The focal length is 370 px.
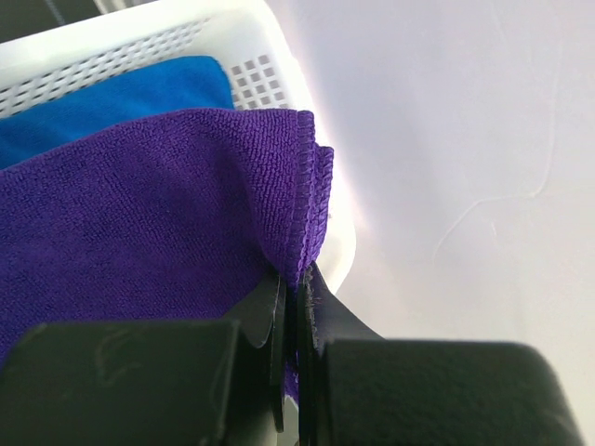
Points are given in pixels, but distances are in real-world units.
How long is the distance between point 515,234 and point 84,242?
0.295 metres

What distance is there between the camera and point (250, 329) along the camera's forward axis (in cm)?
7.5

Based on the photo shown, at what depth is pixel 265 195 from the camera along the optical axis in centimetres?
12.2

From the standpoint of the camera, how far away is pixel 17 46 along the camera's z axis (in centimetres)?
16.0

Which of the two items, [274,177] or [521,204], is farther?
[521,204]

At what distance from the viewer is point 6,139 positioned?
189 mm

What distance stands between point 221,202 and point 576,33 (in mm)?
207

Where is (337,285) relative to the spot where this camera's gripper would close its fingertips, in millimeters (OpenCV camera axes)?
(41, 44, 208)

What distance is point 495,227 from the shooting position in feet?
0.961

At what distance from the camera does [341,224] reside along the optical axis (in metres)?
0.365

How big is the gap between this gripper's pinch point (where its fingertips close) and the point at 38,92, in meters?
0.167

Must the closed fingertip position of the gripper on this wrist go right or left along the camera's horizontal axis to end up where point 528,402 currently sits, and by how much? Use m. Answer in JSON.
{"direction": "right", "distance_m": 0.022}

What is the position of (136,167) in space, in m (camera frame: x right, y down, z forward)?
(-0.066, -0.022, 0.147)

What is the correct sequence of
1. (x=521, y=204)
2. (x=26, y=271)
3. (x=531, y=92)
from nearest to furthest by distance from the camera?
(x=26, y=271)
(x=531, y=92)
(x=521, y=204)

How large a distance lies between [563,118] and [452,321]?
0.244 meters

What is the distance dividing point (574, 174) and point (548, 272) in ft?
0.311

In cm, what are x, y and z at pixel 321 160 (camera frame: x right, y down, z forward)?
(0.8, -2.2, 12.6)

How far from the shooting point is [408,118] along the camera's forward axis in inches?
10.84

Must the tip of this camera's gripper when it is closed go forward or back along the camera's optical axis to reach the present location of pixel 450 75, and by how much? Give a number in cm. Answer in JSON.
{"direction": "forward", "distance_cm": 9.1}

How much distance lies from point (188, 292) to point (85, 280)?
0.140 feet

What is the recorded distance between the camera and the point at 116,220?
5.82 inches

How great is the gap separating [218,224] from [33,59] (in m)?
0.118

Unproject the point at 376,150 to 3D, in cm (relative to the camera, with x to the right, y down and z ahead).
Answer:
(6.6, -6.1, 31.0)

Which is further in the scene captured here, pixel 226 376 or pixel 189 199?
pixel 189 199

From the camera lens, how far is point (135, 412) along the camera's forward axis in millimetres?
30

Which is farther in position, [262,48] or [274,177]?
[262,48]

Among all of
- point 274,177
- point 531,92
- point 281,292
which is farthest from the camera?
point 531,92
